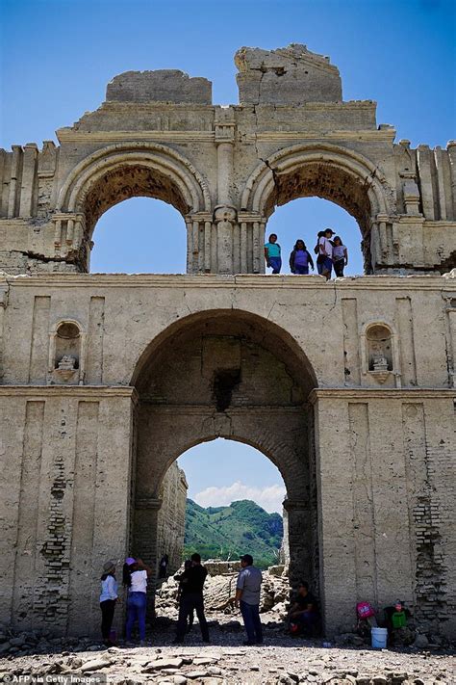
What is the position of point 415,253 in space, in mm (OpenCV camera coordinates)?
(3719, -1759, 15609)

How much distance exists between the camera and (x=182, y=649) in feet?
34.8

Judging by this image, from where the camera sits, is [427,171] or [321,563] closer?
[321,563]

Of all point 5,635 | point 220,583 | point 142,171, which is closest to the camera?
point 5,635

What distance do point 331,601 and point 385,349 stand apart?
14.0ft

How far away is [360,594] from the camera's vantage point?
39.9 ft

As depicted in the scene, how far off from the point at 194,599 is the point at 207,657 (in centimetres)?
192

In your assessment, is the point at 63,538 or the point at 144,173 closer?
the point at 63,538

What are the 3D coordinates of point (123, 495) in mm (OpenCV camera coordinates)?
(-1666, 2441, 12531)

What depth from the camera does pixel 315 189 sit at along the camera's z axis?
17.0 m

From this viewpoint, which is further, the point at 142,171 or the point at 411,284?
the point at 142,171

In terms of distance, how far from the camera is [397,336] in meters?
13.4

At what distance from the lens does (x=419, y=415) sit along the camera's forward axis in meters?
13.0

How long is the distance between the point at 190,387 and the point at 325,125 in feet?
20.2

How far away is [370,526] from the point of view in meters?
12.5

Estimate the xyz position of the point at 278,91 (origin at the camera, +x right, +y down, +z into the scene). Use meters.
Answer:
(1.09, -5.40, 16.89)

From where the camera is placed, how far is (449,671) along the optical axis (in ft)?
32.2

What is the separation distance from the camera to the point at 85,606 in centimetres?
1209

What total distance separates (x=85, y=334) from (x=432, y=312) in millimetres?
5963

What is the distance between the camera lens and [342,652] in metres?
10.8

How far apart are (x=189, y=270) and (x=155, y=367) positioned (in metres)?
2.02

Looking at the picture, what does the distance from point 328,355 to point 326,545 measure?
10.2 ft

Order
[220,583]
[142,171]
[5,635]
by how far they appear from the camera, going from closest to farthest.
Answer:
[5,635] → [142,171] → [220,583]
